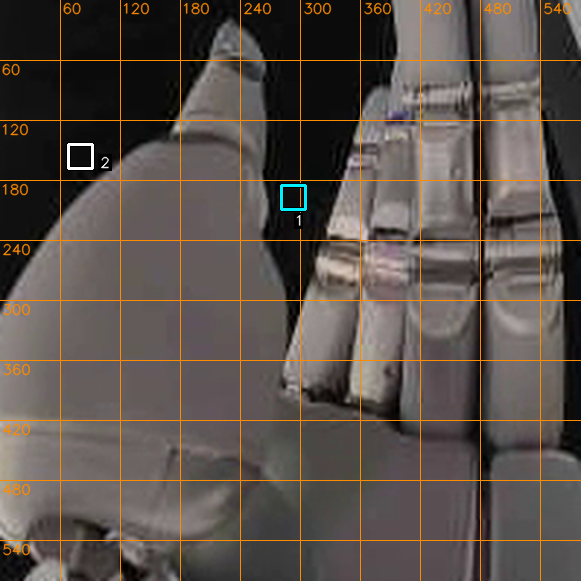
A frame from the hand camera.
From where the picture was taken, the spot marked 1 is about 71 cm away.
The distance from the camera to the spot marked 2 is 80 cm.
